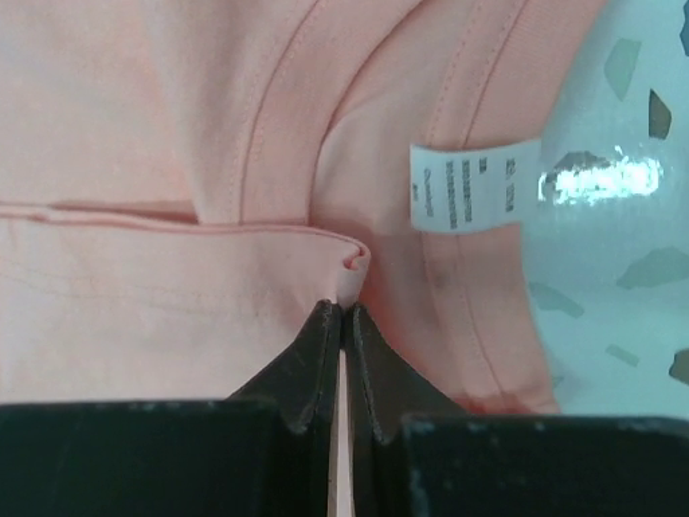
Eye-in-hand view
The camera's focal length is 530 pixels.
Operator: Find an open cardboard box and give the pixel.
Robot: not found
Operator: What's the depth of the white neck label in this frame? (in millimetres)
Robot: 138 mm
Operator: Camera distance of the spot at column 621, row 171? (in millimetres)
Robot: 140 mm
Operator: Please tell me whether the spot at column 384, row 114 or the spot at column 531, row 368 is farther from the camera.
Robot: the spot at column 531, row 368
